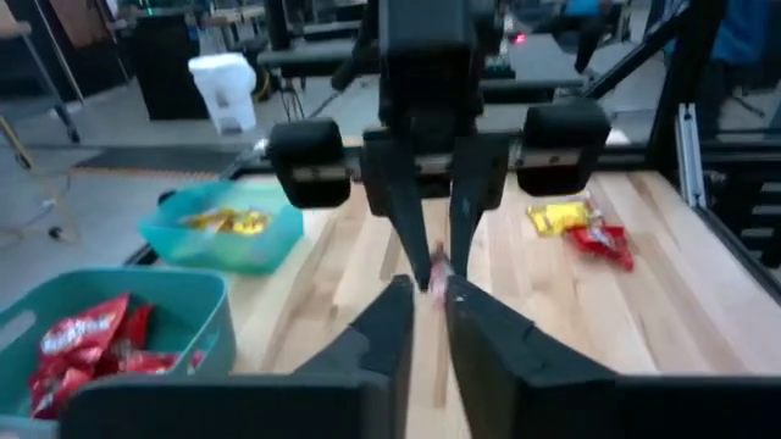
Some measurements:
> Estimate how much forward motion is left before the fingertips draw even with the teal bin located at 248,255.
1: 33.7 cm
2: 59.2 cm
1
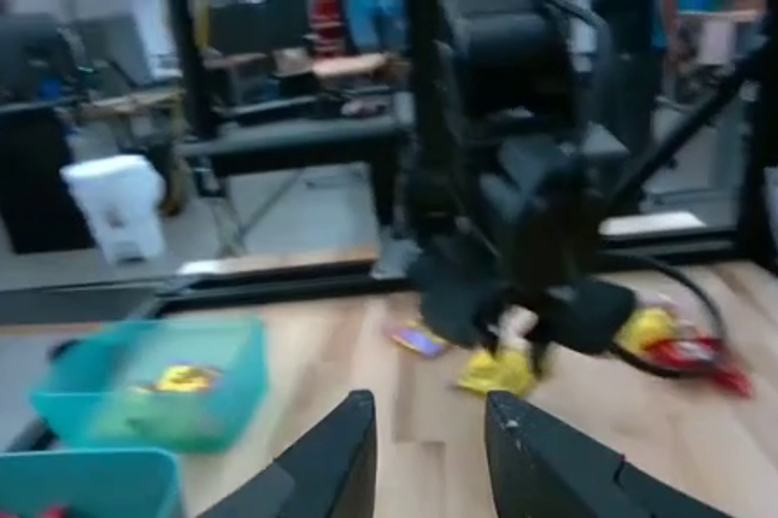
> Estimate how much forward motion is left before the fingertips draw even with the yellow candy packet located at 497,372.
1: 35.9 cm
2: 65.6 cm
1
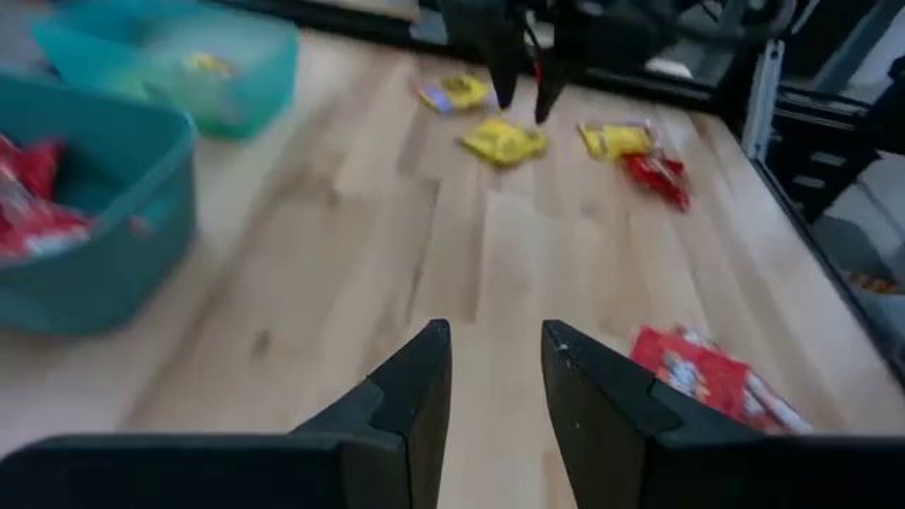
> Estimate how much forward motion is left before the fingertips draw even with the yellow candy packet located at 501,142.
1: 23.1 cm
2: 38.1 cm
2
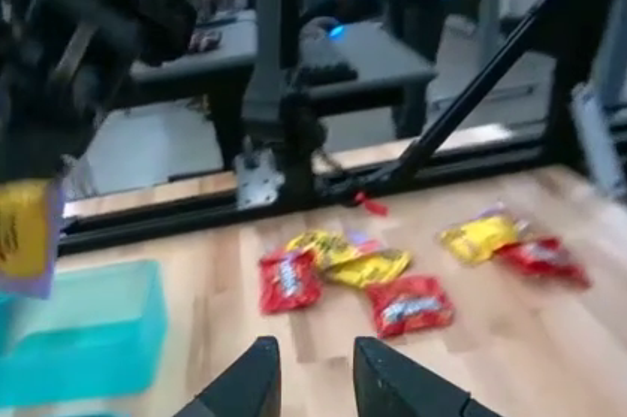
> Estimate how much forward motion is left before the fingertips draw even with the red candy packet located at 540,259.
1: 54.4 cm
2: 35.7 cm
2
